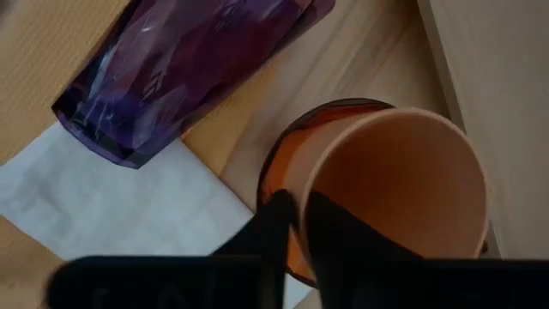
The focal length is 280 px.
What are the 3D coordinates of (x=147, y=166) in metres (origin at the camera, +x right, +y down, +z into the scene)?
(-0.096, 0.007, 0.207)

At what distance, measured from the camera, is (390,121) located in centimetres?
10.5

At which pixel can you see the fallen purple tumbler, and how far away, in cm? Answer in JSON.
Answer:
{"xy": [185, 63], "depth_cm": 14.8}

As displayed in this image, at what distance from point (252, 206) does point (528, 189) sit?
0.23 m

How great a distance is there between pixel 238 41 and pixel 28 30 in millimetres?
146

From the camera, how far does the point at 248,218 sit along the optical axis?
0.23 metres

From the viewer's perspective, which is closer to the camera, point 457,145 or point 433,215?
point 457,145

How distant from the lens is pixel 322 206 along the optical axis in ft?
0.29

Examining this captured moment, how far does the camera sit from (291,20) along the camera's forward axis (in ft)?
0.51

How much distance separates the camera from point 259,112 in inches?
8.85

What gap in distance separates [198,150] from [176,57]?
8.8 cm

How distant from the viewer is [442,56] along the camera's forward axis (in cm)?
19.9

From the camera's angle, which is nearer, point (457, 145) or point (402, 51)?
point (457, 145)

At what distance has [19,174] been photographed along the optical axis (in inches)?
7.38

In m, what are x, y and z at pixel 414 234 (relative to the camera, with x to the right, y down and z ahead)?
(0.068, 0.038, 0.137)

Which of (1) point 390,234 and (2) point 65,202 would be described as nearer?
(1) point 390,234

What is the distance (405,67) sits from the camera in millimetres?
239
